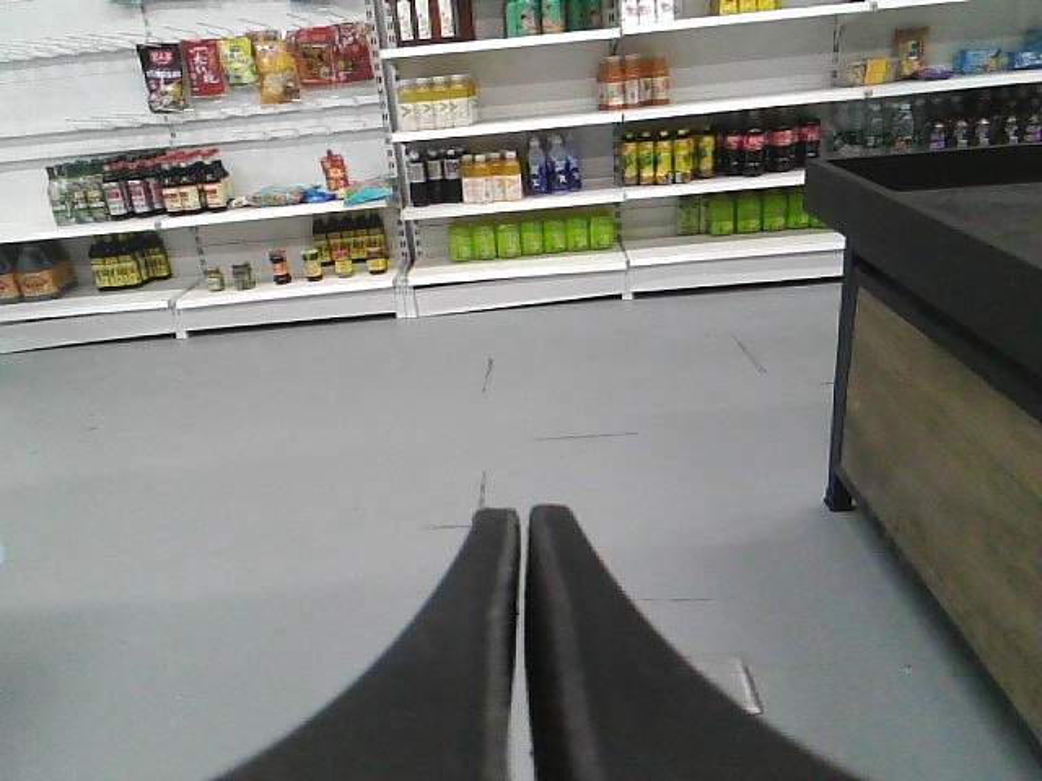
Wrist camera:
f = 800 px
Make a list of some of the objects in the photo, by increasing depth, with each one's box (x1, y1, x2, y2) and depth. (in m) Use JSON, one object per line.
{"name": "white shelf", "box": [865, 70, 1042, 99], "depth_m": 3.010}
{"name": "white shelf", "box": [622, 88, 865, 124], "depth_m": 3.053}
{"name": "white shelf", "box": [391, 111, 624, 143], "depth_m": 3.092}
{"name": "orange bottle", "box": [651, 55, 671, 106], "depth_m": 3.144}
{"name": "white shelf", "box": [624, 169, 806, 202], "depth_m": 3.154}
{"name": "white shelf", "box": [402, 187, 624, 221], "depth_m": 3.173}
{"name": "red snack bag", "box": [181, 39, 226, 98], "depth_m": 3.254}
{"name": "small glass jar", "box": [231, 262, 256, 290], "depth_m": 3.279}
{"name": "white shelf", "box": [624, 229, 845, 267], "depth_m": 3.296}
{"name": "green bottle", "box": [762, 189, 788, 231], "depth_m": 3.314}
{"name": "small glass jar", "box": [204, 267, 225, 293], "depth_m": 3.330}
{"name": "green bottle", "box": [708, 194, 736, 236], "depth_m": 3.331}
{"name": "white shelf", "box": [407, 247, 627, 288], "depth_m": 3.335}
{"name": "green bottle", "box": [542, 215, 567, 252], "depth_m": 3.337}
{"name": "green bottle", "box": [521, 220, 544, 255], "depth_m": 3.341}
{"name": "green bottle", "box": [736, 192, 764, 234], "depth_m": 3.351}
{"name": "green bottle", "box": [449, 223, 475, 262], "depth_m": 3.360}
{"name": "white shelf", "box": [0, 278, 199, 324], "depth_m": 3.366}

